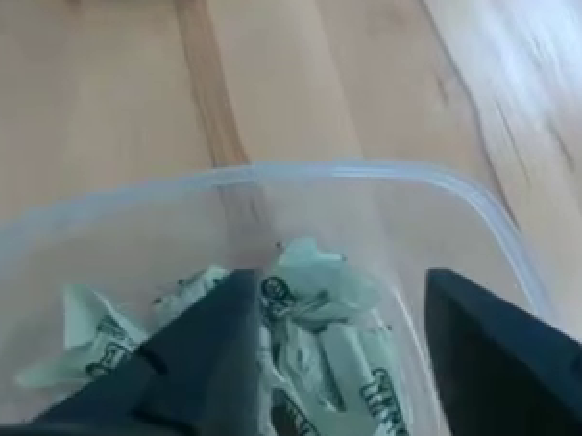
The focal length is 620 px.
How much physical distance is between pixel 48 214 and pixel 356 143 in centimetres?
10.5

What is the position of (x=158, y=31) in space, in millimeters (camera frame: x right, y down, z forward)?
(-46, -64, 214)

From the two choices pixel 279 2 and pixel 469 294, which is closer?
pixel 469 294

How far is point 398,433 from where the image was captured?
16.0 centimetres

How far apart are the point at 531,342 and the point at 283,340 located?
0.091m

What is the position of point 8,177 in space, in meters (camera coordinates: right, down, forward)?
(-0.080, -0.012, 0.178)

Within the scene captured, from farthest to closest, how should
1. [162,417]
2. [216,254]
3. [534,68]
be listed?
[534,68] → [216,254] → [162,417]

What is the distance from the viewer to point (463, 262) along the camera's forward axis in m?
0.216

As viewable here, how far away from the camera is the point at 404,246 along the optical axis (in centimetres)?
21.1

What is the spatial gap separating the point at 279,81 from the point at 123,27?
0.056m

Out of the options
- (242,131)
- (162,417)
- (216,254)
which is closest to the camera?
(162,417)

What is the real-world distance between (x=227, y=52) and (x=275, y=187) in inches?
2.11

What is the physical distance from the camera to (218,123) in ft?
0.680

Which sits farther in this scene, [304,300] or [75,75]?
[75,75]

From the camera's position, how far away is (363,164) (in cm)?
22.0

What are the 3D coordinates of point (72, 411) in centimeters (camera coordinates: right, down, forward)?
(-2.1, 1.9, 6.2)

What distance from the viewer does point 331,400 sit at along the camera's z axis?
158 millimetres

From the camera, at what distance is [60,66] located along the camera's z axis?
0.197 metres

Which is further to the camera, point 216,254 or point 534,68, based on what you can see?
point 534,68

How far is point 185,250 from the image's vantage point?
18.6 centimetres

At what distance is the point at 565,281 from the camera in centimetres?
22.7

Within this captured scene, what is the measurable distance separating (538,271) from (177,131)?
13.6 centimetres

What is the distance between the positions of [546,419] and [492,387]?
13mm
